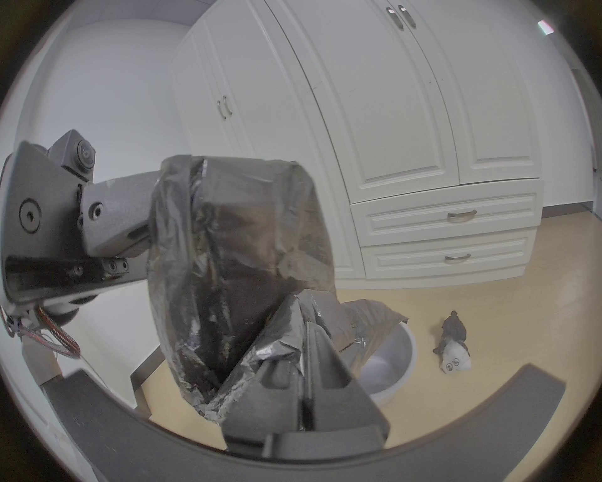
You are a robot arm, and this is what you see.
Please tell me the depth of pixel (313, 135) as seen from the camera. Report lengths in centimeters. 52.3 cm
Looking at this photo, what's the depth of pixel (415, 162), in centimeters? 42.6 cm
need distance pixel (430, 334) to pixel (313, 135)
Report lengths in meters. 0.829 m
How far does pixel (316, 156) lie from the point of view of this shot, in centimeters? 55.8 cm
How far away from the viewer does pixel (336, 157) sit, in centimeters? 53.3 cm
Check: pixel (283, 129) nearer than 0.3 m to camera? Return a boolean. False
